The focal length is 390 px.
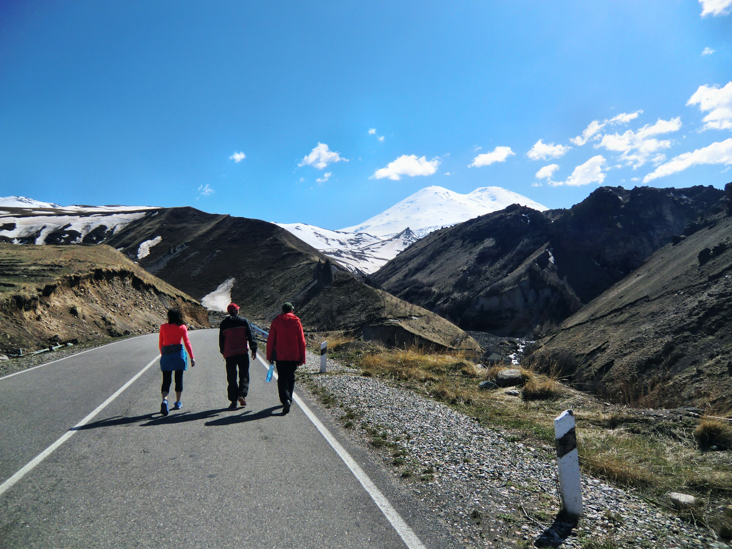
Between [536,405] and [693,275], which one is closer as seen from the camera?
[536,405]

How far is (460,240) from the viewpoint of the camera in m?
69.2

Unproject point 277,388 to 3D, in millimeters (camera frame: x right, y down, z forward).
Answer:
(-1979, 2550, 8750)

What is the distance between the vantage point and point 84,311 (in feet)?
69.9

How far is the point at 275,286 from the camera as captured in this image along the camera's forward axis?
51.7 meters

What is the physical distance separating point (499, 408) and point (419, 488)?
3.96m

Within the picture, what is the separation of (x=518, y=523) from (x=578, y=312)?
3368 cm

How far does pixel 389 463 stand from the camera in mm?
4559

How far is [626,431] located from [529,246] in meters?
52.9

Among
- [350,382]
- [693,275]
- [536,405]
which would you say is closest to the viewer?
[536,405]

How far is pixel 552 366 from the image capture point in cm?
1048

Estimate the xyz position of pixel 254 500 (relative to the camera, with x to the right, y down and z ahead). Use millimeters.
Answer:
(-1013, 2056, 3572)

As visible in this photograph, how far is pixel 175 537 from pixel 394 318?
92.3 ft

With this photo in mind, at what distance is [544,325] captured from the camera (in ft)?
139

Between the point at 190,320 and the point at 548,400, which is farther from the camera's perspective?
the point at 190,320

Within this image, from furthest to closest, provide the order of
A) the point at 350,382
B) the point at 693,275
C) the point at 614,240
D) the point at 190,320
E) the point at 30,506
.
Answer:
the point at 614,240, the point at 190,320, the point at 693,275, the point at 350,382, the point at 30,506

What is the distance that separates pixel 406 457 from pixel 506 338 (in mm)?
38854

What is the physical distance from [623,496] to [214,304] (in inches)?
2190

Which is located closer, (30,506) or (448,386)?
(30,506)

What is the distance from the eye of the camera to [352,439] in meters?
5.41

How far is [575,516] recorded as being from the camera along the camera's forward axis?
3424 millimetres

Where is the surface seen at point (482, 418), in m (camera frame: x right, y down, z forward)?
(1.98, 2.44, 6.66)

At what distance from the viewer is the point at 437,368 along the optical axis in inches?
456
